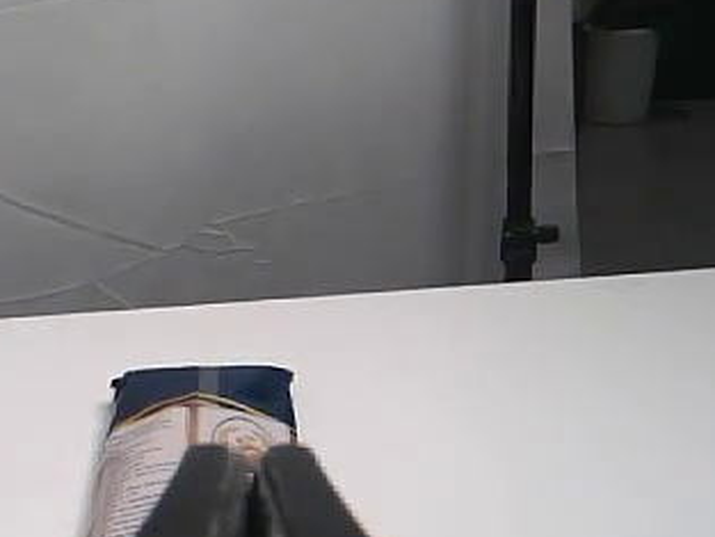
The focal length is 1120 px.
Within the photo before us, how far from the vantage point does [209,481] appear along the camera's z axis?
104 mm

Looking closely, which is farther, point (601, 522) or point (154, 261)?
point (154, 261)

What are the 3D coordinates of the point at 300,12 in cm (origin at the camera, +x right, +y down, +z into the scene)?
(-4.7, -20.9, 92.2)

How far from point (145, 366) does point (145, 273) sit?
347mm

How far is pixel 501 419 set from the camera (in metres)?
0.58

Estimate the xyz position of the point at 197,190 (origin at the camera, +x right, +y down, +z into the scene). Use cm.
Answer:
(-13.8, -6.7, 96.4)

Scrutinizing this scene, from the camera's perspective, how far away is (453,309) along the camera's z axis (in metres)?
0.71

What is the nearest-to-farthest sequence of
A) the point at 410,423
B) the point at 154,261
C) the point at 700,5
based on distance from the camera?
the point at 410,423 → the point at 154,261 → the point at 700,5

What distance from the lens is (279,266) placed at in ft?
3.29

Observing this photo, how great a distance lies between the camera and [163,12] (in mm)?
903

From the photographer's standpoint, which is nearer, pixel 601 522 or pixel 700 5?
pixel 601 522

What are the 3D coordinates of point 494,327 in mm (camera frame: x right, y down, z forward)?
(80, 35, 680)

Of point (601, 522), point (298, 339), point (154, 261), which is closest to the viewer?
point (601, 522)

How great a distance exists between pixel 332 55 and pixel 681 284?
35.7 cm

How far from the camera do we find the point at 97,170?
0.94m

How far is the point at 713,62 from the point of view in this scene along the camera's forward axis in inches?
149.51

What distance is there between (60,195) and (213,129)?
0.14 metres

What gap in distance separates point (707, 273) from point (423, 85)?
31.5 cm

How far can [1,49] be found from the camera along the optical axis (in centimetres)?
89.0

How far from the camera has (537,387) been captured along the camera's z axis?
2.005 ft

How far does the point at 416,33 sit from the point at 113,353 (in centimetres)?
42.0

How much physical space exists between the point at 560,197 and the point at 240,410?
0.53 m

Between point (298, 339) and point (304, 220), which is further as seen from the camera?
point (304, 220)
